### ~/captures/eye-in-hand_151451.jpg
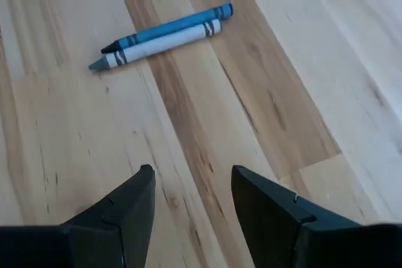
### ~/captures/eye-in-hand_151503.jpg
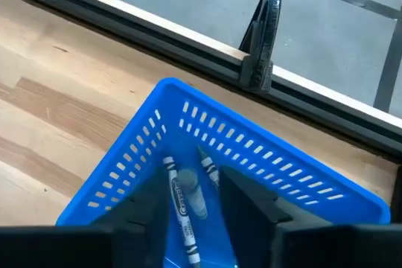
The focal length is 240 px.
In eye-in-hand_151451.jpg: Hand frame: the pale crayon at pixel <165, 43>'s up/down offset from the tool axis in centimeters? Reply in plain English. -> Move 5.5 centimetres up.
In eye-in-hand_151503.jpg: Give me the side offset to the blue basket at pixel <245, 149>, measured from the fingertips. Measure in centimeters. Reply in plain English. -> That's 3.8 centimetres to the right.
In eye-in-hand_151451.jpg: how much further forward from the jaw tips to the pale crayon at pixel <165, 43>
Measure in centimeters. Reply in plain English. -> 7.1 centimetres forward.
